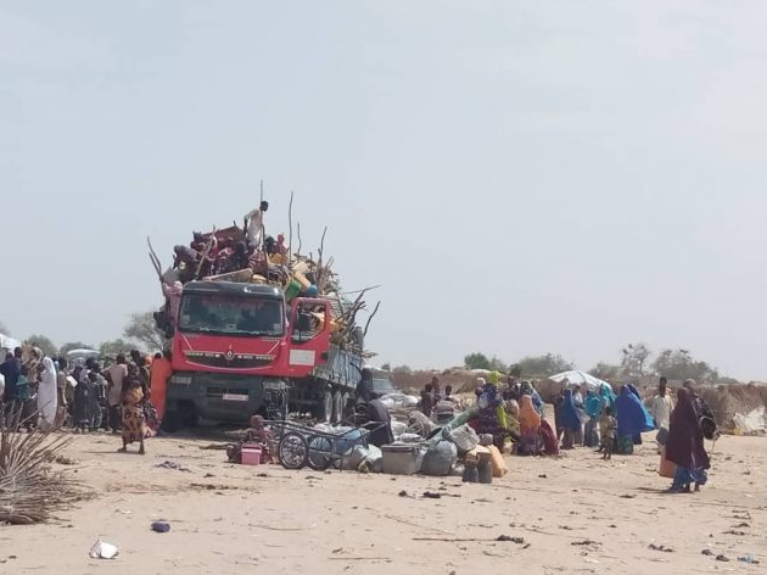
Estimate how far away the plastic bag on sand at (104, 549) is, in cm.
885.9
